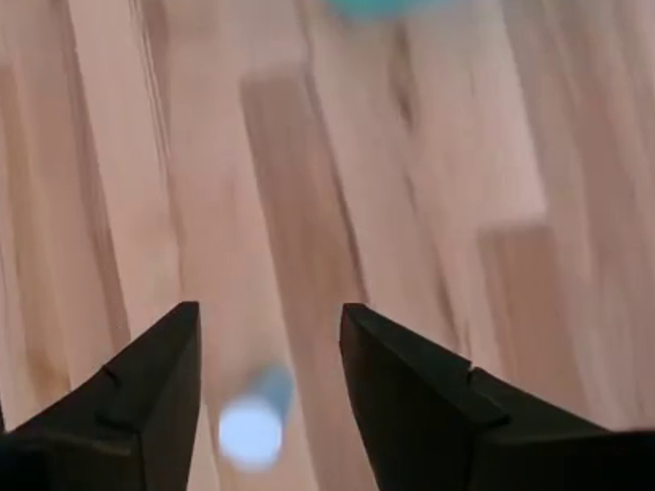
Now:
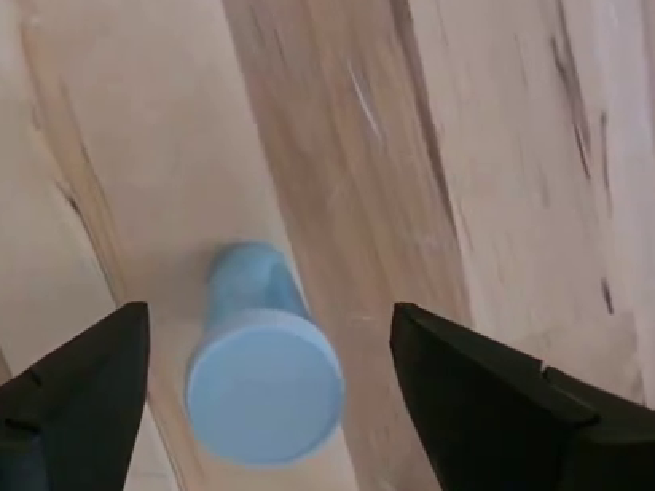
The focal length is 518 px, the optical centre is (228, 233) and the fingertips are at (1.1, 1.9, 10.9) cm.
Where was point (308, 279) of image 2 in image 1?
[301, 391]
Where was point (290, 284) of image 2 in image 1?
[288, 395]
